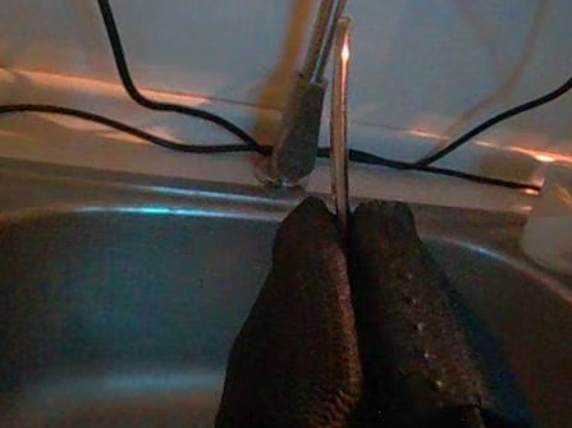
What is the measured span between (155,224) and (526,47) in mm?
346

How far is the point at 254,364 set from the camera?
0.064 m

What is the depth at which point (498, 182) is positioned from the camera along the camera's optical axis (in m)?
0.507

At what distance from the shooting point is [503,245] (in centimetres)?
42.7

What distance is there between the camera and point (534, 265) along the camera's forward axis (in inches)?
16.42

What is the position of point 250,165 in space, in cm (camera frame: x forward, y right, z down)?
(41.6, -2.9, -3.9)

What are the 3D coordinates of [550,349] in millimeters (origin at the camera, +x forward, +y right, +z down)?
(401, 206, 106)

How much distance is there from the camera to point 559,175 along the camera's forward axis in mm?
409

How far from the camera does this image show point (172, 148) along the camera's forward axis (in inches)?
15.87

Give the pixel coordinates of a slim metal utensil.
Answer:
[338, 124]

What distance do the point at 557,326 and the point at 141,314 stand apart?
1.038 feet

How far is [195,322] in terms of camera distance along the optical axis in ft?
1.308

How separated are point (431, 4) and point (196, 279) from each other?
0.282 metres

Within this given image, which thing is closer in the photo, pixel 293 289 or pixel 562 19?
pixel 293 289

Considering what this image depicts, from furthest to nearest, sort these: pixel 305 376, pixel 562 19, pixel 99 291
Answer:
pixel 562 19
pixel 99 291
pixel 305 376

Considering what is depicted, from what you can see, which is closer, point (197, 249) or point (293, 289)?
point (293, 289)

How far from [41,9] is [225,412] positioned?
357mm

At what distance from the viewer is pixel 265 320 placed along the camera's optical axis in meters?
0.069
